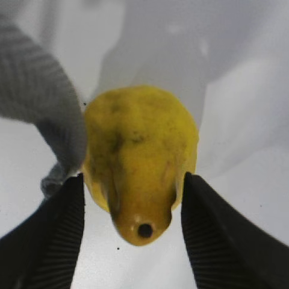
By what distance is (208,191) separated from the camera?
104 mm

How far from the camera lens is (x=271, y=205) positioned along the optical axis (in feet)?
0.65

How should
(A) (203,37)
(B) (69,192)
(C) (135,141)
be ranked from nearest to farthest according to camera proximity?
1. (B) (69,192)
2. (C) (135,141)
3. (A) (203,37)

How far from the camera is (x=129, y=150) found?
0.13 meters

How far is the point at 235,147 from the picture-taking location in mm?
193

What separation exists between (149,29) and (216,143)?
0.08m

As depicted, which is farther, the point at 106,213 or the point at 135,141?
the point at 106,213

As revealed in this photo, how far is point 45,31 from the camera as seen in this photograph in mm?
185

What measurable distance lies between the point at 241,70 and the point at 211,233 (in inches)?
5.07

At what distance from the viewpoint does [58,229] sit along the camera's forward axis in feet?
0.28

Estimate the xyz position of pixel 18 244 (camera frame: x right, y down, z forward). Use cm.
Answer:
(-3.1, 2.4, 7.3)

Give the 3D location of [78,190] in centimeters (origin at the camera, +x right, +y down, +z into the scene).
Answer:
(-2.4, 1.7, 10.7)

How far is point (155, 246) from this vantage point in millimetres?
207

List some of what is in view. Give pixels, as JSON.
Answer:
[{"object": "grey strap handle", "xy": [25, 90]}]

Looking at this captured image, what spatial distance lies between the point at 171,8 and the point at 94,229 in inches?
6.05

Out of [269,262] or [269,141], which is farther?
[269,141]

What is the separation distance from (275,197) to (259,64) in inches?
3.38

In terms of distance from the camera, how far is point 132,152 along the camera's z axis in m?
0.12
